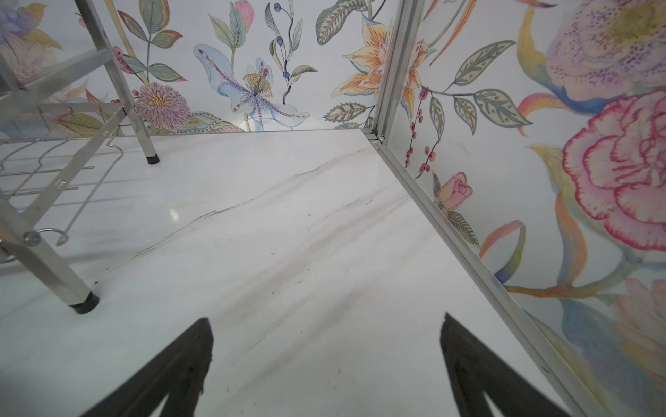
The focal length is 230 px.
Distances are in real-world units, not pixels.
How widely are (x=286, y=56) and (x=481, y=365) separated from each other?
1.696 feet

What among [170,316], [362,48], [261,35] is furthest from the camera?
[362,48]

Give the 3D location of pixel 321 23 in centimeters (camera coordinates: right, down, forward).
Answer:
(-0.5, -30.8, 44.1)

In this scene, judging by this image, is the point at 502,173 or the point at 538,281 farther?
the point at 502,173

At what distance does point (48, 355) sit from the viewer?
18.2cm

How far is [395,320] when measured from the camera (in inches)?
8.82

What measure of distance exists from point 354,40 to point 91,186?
19.57 inches

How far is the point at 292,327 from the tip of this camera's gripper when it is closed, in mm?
135

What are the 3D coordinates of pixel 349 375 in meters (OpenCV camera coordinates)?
(0.021, 0.135, 0.190)

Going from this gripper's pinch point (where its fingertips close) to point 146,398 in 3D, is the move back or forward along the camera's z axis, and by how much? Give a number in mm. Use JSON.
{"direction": "back", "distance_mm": 32}

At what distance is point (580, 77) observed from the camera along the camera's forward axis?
0.732ft

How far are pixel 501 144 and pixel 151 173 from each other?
0.496 m

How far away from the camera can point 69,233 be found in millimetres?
265

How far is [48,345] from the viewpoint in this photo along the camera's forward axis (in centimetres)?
18.7

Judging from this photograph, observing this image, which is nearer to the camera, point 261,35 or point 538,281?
point 538,281

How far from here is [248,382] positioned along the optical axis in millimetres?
181

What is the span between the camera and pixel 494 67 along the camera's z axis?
304 millimetres

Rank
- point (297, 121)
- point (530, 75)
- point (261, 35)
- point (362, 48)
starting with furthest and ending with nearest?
point (297, 121), point (362, 48), point (261, 35), point (530, 75)

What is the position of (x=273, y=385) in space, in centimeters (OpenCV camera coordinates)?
(-3.9, 13.6, 18.1)

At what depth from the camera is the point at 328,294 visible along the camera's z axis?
0.781ft

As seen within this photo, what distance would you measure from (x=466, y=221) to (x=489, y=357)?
1.128 feet

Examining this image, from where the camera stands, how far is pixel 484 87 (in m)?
0.320

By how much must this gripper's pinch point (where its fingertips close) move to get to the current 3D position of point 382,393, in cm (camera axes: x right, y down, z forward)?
(4.7, 9.3, 8.8)

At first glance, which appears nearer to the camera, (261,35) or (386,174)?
(386,174)

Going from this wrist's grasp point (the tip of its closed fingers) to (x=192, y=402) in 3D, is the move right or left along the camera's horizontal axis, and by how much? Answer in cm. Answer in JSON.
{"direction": "left", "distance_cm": 4.5}

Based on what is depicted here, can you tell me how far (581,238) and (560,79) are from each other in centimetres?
15.1

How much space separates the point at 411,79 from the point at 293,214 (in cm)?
36.3
